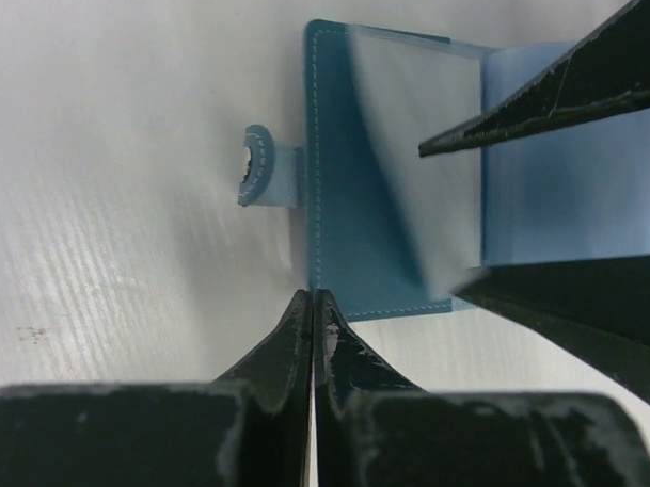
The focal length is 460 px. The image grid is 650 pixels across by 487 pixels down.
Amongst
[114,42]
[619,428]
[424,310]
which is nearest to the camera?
[619,428]

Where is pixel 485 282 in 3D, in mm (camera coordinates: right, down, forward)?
(50, 12, 144)

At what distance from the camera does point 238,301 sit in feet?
0.534

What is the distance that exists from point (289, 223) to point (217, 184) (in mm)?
29

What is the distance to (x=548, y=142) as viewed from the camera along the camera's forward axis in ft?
0.542

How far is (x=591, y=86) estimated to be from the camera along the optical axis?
0.093 meters

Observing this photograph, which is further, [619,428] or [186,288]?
[186,288]

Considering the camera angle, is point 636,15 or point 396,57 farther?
point 396,57

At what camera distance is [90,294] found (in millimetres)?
149

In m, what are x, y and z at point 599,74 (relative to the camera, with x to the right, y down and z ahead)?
(0.054, -0.033, 0.091)

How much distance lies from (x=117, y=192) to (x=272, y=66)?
0.069m

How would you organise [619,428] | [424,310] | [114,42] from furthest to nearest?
[424,310], [114,42], [619,428]

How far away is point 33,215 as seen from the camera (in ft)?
0.471

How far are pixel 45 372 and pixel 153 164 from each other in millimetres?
76

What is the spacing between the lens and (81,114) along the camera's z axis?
0.480 feet

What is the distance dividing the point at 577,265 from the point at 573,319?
0.096 ft

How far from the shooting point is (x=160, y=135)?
15.3cm

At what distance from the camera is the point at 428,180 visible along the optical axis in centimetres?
17.0

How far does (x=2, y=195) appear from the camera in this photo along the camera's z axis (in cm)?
14.1

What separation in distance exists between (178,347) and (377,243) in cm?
7.8

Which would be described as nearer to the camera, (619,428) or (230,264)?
(619,428)

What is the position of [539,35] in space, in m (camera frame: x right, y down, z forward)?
(0.090, -0.087, 0.193)

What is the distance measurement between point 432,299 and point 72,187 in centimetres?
13.1
